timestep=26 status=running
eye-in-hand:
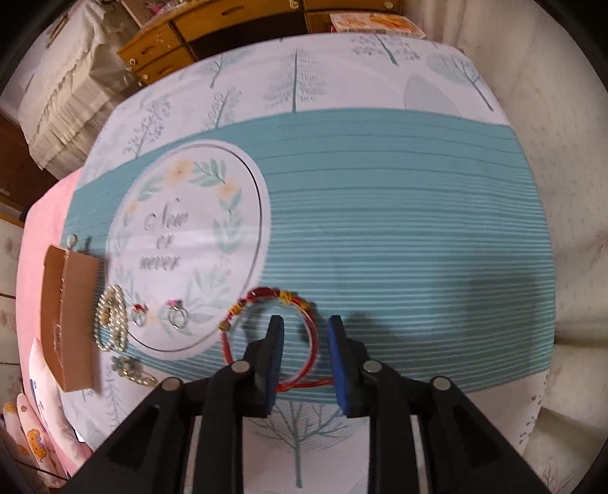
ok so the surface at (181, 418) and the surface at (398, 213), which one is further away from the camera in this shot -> The surface at (398, 213)
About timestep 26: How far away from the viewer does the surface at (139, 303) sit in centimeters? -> 16.9 cm
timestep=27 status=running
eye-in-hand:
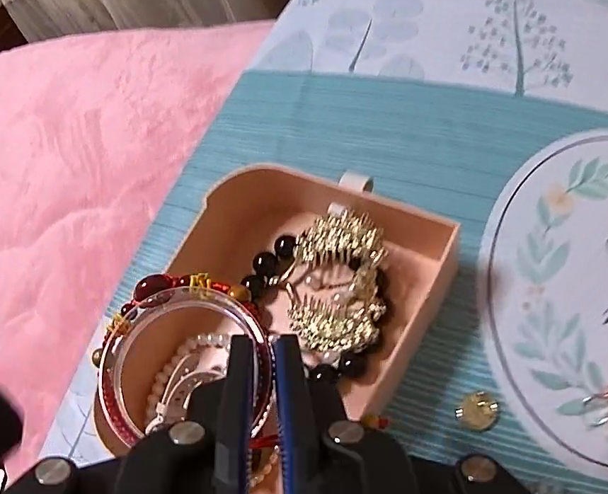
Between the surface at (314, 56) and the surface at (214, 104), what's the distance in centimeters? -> 23.8 cm
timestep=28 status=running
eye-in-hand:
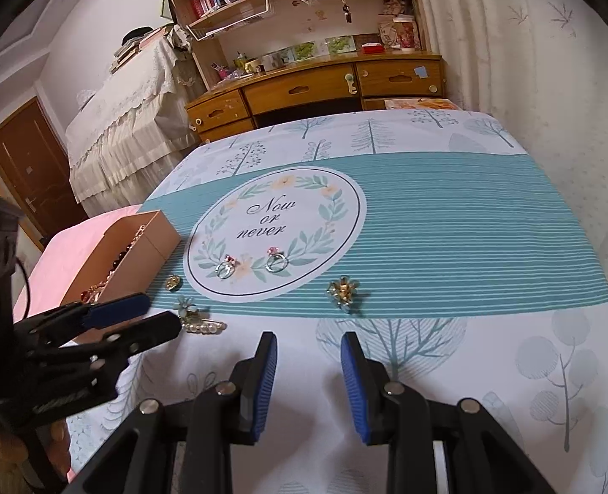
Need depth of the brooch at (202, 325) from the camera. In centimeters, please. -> 19.4 cm
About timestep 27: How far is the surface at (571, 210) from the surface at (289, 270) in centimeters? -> 16.8 cm
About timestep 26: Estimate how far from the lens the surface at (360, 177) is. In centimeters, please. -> 15.5 cm
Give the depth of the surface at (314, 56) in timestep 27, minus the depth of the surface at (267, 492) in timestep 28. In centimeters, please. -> 23.7 cm
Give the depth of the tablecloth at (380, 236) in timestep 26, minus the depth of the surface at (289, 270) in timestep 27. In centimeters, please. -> -10.0 cm
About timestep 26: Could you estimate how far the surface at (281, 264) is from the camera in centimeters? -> 15.3 cm
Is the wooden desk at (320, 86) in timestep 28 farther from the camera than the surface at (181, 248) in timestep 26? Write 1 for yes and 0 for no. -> 1
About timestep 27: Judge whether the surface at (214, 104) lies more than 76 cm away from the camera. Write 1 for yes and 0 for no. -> 0
